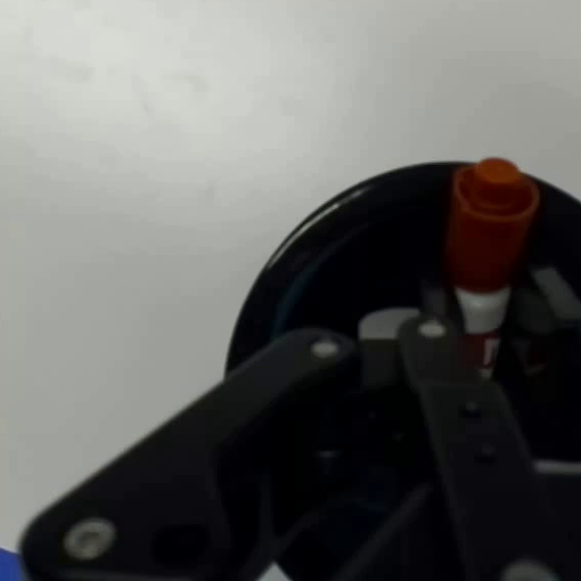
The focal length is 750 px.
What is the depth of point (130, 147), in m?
0.254
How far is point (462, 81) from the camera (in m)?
0.272
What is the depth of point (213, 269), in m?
0.250
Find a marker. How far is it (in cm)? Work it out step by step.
Location: (495, 195)
Endpoints: (446, 252), (513, 271)
Span in pixels = sqrt((513 - 446)^2 + (271 - 252)^2) = 70 px
True span: about 1.5 cm
Depth = focal length * true span / span in pixels = 750 * 1.5 / 70 = 16.1 cm
